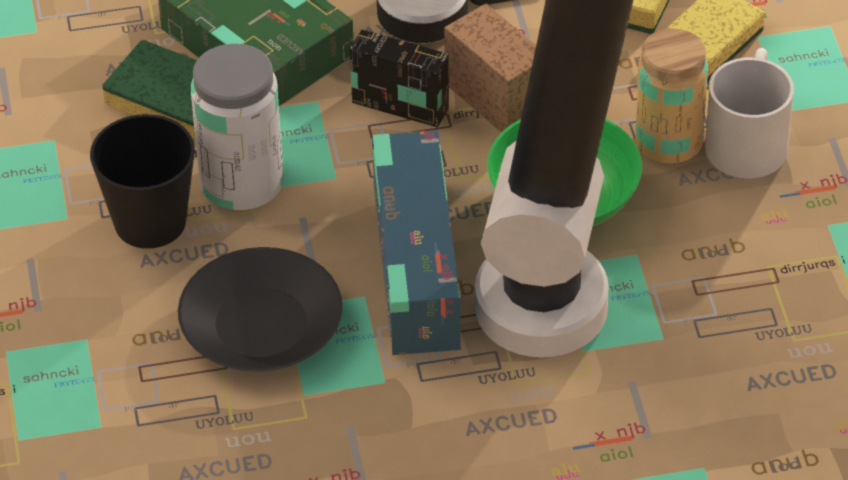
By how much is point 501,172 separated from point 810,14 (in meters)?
0.470

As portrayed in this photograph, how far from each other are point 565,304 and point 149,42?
501mm

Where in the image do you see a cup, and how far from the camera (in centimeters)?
(145,177), 295.7 centimeters

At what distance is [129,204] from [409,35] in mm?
356

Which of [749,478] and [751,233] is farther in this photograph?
[751,233]

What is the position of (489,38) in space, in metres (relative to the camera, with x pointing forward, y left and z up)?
(2.997, -0.059, 0.181)

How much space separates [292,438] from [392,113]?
0.384 meters

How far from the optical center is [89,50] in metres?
3.100

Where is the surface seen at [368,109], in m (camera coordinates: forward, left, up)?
(3.043, 0.051, 0.119)

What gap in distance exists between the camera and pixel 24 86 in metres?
3.069

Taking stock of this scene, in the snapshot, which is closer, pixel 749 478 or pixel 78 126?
pixel 749 478

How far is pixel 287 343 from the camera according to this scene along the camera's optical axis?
285.1cm

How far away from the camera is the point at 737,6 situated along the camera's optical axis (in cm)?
309.0

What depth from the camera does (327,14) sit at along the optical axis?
10.032 ft

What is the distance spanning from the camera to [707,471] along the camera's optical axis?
9.042ft

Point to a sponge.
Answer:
[721,28]

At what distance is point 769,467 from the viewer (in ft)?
9.048

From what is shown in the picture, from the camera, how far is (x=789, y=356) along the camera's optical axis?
9.310 feet
